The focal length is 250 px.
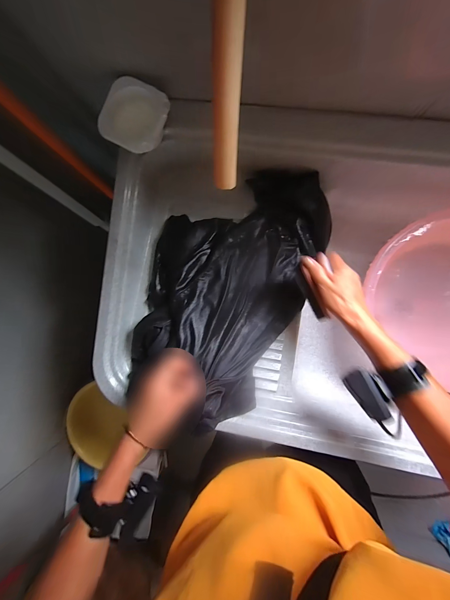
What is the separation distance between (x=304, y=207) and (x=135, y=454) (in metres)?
0.489

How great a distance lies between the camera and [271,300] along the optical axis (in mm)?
490

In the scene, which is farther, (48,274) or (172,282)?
(48,274)

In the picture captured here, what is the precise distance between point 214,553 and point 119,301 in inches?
15.06

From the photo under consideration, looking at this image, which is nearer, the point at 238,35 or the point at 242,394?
the point at 238,35

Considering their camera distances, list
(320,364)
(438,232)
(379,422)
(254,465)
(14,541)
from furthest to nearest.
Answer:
(14,541)
(320,364)
(438,232)
(254,465)
(379,422)

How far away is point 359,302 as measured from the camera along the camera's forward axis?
0.362m

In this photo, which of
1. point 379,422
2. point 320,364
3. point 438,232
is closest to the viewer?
point 379,422

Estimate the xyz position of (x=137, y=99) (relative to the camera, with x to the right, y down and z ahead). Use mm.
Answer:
(-135, -309, 388)

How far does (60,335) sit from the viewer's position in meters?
0.799

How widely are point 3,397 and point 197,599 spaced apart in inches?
27.66

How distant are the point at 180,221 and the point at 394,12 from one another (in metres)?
0.672

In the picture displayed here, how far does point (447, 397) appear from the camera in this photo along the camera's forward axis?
0.963 ft

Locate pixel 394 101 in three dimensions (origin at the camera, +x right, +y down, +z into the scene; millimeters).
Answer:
(255, -299, 379)

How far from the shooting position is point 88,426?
0.883m

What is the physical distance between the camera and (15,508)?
0.686m

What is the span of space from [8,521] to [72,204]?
2.763ft

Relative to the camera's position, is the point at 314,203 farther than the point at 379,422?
Yes

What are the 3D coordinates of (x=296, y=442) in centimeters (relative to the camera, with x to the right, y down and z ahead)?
(12.1, 24.1, 42.7)

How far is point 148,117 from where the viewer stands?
0.393m

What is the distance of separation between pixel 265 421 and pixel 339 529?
17.2 cm

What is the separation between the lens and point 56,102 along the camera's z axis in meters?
0.467

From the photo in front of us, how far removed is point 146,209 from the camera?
0.492 metres
